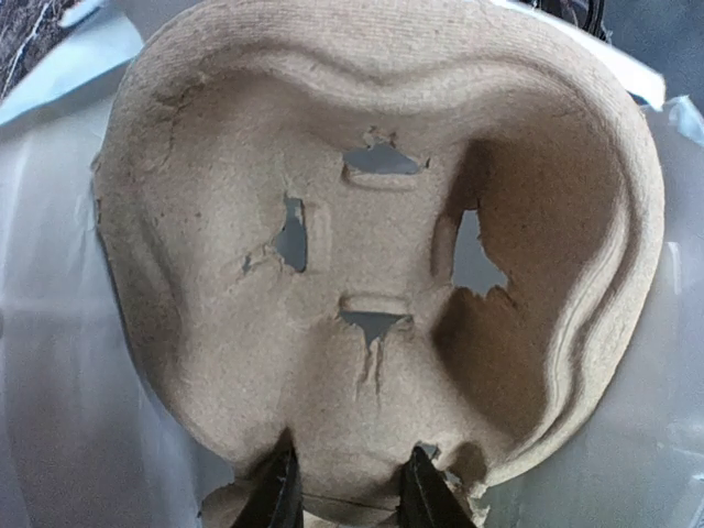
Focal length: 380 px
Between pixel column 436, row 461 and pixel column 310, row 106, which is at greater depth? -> pixel column 436, row 461
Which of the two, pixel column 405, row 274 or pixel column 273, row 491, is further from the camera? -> pixel column 405, row 274
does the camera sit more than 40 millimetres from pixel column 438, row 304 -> yes
